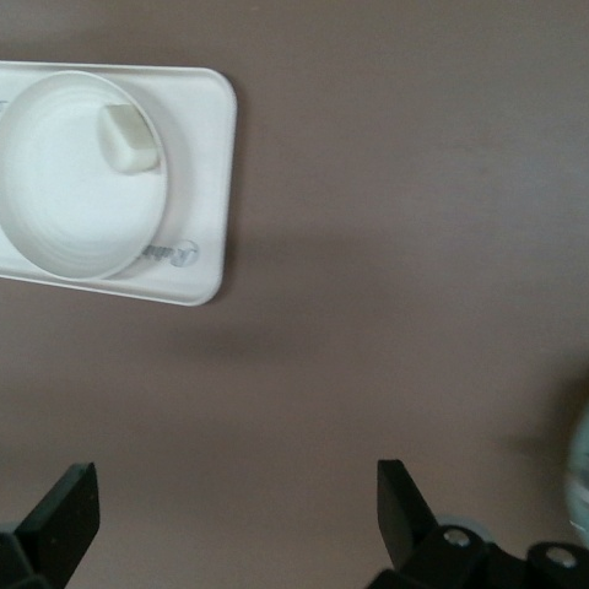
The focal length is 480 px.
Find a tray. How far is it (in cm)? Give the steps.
Location: (211, 184)
Edges: (88, 290), (96, 65)
Size in pixels = sqrt((96 - 88)**2 + (290 - 65)**2) = 225 px
Actual size ~ 22.4 cm
Depth = focal length * actual size / size in pixels = 480 * 22.4 / 225 = 47.8 cm
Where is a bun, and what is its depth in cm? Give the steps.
Location: (129, 138)
Edges: (125, 104), (132, 174)
Size in pixels = sqrt((132 - 125)**2 + (174 - 104)**2) = 70 px
Actual size ~ 6.5 cm
Depth = focal length * actual size / size in pixels = 480 * 6.5 / 70 = 44.6 cm
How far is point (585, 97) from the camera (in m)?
0.365
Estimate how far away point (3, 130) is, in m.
0.475
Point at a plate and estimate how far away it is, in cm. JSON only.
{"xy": [59, 198], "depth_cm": 49.0}
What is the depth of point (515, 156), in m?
0.384
